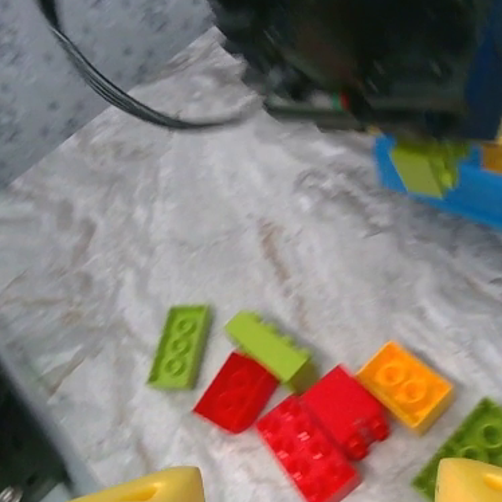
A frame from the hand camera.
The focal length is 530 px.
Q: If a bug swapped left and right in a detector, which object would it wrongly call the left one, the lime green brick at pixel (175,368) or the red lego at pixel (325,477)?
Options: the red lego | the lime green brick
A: the red lego
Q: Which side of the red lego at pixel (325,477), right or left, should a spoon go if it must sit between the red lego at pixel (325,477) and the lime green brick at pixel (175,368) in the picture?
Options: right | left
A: left
